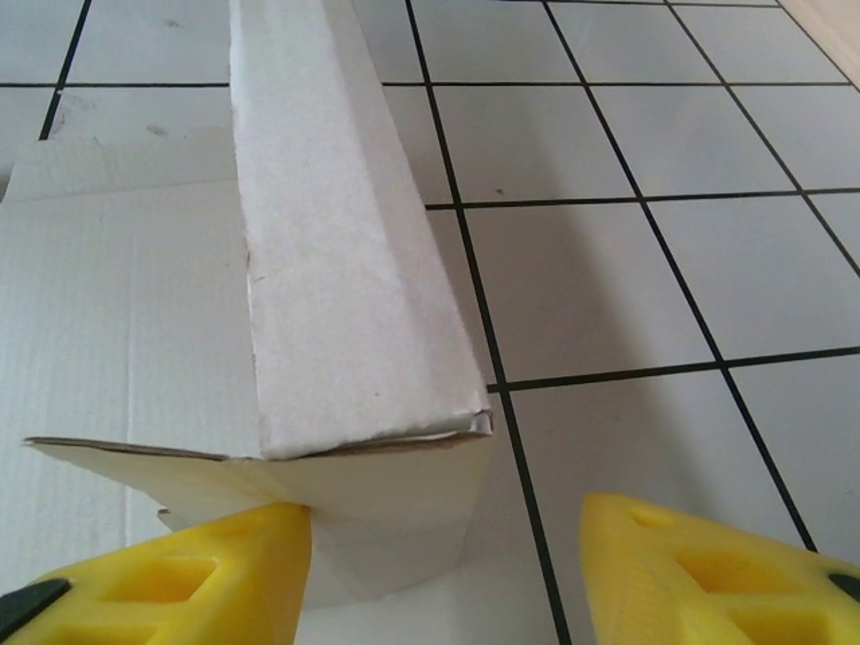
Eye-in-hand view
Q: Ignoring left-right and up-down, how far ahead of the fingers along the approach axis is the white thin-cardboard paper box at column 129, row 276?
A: 142 millimeters
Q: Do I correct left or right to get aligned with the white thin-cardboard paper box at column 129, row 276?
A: left
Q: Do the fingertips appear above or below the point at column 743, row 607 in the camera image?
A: above
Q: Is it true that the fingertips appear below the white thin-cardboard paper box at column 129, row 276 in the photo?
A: yes
